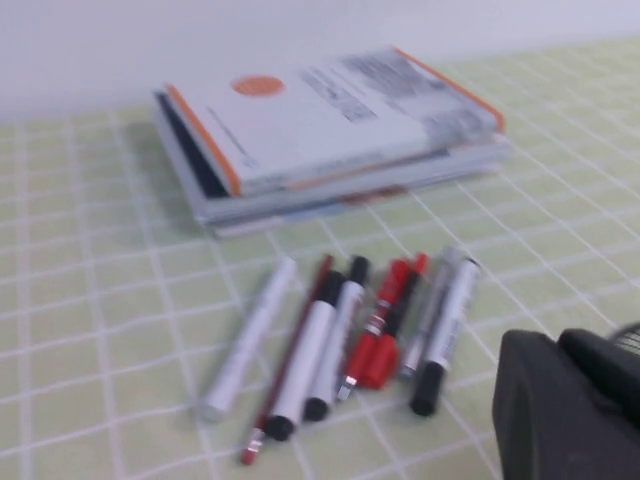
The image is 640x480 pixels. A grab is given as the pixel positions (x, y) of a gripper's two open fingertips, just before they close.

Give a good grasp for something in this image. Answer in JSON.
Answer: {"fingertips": [[227, 327], [280, 338]]}

